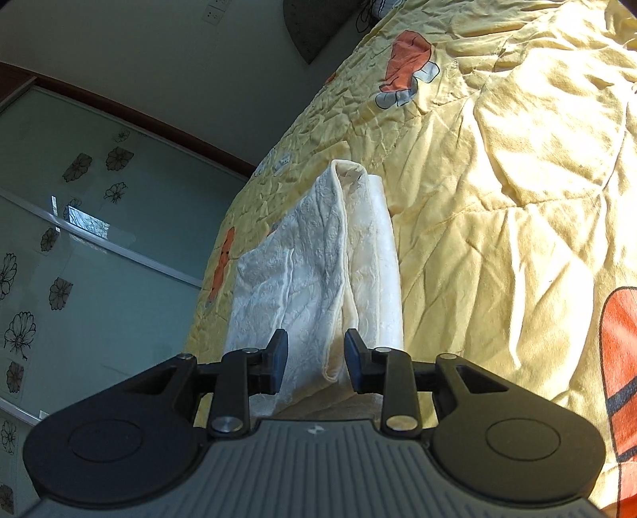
> Give me the depth of point (315, 251). [cm]
Looks like 25.9 centimetres.
> Pick the farther one: point (159, 116) or point (508, 344).
Point (159, 116) is the farther one.
> Next: point (489, 139) or point (256, 147), which is closer to the camera?
Point (489, 139) is closer.
> Which one is closer up, point (397, 132) or point (220, 208)?
That would be point (397, 132).
> what's the real distance point (159, 116) to point (256, 147)
[cm]
approx 64.3 centimetres
